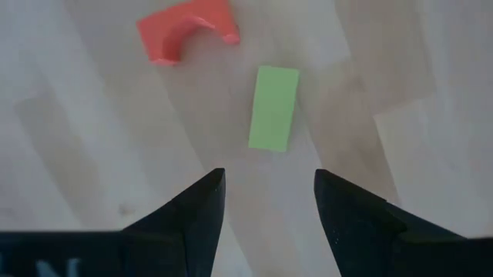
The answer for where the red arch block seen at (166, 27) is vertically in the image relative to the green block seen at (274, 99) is up.
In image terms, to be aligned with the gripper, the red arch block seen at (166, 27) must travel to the right.
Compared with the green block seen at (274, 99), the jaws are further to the left in the image.
